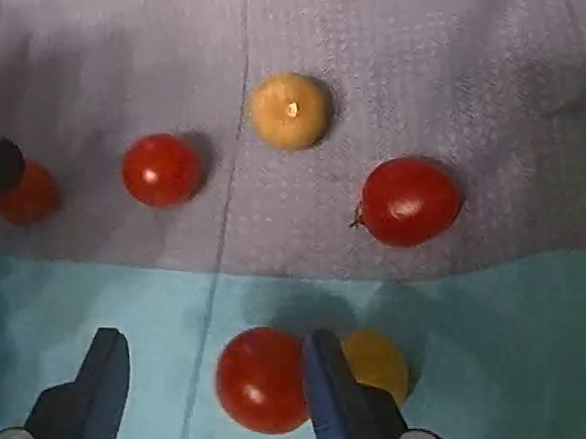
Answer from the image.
**Question:** How wide is the small tan round fruit at x=287, y=108 where the fingers would close on it in metres?
**Answer:** 0.027

**Question:** What's the camera's distance to the small tan round fruit at x=287, y=108 in metres?
**Answer:** 0.169

